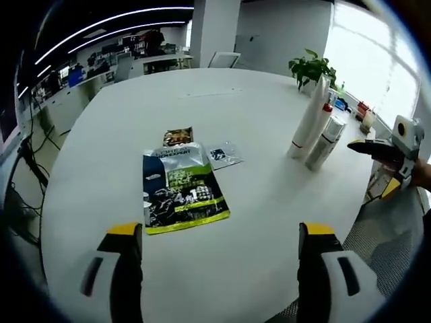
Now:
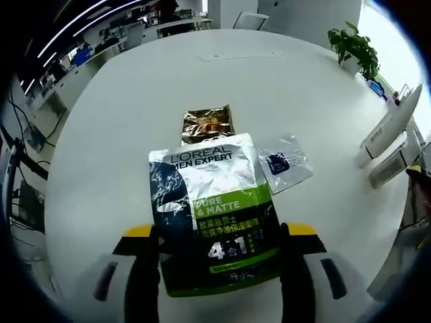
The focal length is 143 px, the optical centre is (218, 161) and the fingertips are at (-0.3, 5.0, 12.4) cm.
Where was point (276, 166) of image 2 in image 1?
[216, 155]
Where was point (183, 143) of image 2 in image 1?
[163, 146]
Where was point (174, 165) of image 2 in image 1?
[157, 156]
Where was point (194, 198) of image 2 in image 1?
[168, 171]
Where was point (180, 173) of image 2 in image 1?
[160, 160]
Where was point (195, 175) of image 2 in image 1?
[169, 160]
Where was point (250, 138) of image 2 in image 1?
[202, 143]
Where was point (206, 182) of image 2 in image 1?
[175, 163]
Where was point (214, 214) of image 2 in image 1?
[178, 178]
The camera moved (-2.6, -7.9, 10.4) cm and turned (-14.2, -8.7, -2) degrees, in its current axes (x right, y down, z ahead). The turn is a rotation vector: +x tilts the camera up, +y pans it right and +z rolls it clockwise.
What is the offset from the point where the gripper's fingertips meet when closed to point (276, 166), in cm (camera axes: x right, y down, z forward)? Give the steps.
Same point in image 1: (216, 155)
Lens distortion: small
Without the rotation = (216, 155) rotated by (14.2, 8.7, 2) degrees = (239, 118)
Shift in y = 118 − 166 = -48 px
Pixels from centre = 118 − 161 = -43 px
Depth = (focal length × move down − pixels from centre × move ahead) ÷ shift = (143 × (-7.9) − (-43) × 10.4) ÷ (-48) = (-1129.7 − (-447.2)) ÷ (-48) = -682.5 ÷ (-48) = 14.2 cm
Right of the camera ≈ 6.1 cm
Down from the camera ≈ 0.6 cm
Offset = (right, down, depth) − fingertips = (6.1, 0.6, 14.2) − (-0.3, 5.0, 12.4) = (6.4, -4.4, 1.8) cm
Would closing now pinch that exact spot? no
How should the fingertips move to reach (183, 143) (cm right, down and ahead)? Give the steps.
Same point in image 1: (163, 146)
Lens distortion: small
Without the rotation = (163, 146) rotated by (14.2, 8.7, 2) degrees = (186, 108)
Shift in y = 108 − 143 = -35 px
Pixels from centre = 108 − 161 = -53 px
Depth = (focal length × move down − pixels from centre × move ahead) ÷ shift = (143 × (-7.9) − (-53) × 10.4) ÷ (-35) = (-1129.7 − (-551.2)) ÷ (-35) = -578.5 ÷ (-35) = 16.5 cm
Right of the camera ≈ -4.2 cm
Down from the camera ≈ -2.1 cm
Offset = (right, down, depth) − fingertips = (-4.2, -2.1, 16.5) − (-0.3, 5.0, 12.4) = (-3.9, -7.1, 4.1) cm
Would closing now pinch that exact spot? no
